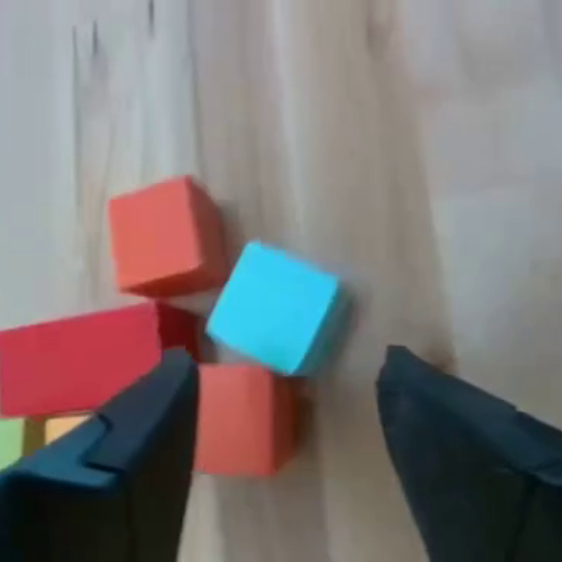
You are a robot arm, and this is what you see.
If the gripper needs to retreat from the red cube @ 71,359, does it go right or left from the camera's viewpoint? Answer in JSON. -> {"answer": "right"}
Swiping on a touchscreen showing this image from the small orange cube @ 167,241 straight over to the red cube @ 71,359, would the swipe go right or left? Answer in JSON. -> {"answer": "left"}
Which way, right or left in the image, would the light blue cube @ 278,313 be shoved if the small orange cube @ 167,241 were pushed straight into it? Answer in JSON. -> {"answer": "right"}
